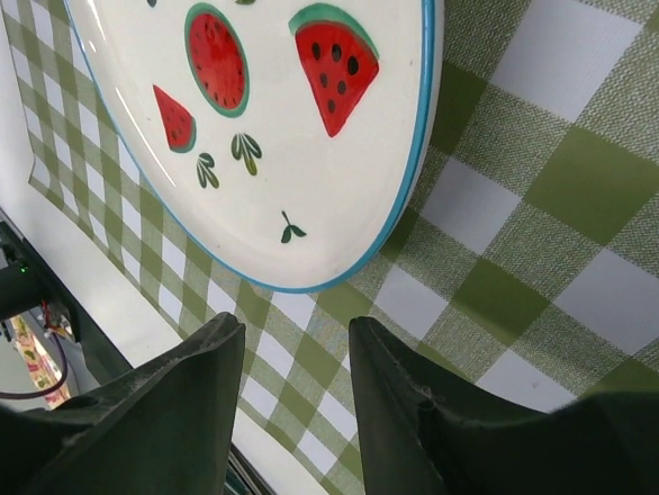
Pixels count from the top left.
Say the cloth seen at (x=518, y=272) is blown leftward. Does it drift toward the middle or the edge of the image?
[1] the middle
[2] the edge
[1]
If x were measured leftward from the right edge, which of the cloth seen at (x=518, y=272) and the image centre would have the higher x, the object or the centre?
[1] the object
[2] the centre
[2]
